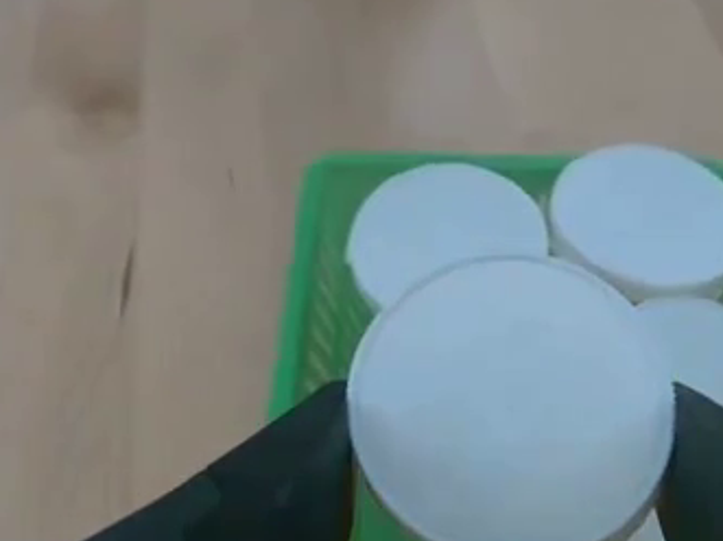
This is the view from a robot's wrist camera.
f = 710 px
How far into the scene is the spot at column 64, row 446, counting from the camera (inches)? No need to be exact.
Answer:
9 in
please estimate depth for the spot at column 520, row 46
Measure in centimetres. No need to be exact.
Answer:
29 cm
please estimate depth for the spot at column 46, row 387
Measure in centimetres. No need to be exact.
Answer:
23 cm
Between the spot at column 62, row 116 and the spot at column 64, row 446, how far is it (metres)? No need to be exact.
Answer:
0.14 m
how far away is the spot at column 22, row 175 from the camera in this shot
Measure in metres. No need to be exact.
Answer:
0.28 m
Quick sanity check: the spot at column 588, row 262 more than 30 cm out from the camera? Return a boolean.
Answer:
false
